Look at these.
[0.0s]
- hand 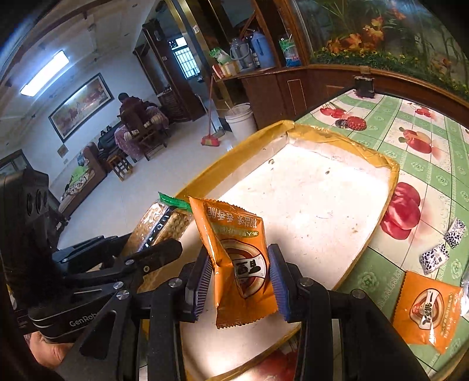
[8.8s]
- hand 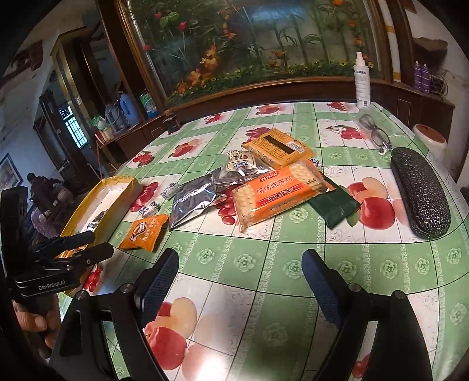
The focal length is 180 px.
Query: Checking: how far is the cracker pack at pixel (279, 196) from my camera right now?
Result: Maybe 19.9 centimeters.
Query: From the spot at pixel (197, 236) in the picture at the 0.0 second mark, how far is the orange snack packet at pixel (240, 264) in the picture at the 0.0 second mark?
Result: It comes to 11.8 centimeters.
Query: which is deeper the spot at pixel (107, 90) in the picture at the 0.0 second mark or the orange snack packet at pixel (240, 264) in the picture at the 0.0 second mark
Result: The spot at pixel (107, 90) in the picture at the 0.0 second mark sits farther back.
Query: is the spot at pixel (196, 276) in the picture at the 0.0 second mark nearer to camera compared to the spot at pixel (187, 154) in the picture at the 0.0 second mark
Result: Yes
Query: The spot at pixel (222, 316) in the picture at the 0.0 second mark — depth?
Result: Around 8.6 centimeters.
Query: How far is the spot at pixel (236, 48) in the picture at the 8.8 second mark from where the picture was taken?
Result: Approximately 90.0 centimeters.
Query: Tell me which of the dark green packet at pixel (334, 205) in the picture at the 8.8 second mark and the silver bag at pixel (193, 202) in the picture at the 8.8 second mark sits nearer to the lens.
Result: That would be the dark green packet.
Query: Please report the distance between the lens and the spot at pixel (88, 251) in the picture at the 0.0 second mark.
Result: 12.0 centimeters from the camera.
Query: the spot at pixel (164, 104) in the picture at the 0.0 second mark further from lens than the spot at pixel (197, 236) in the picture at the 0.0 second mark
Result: Yes
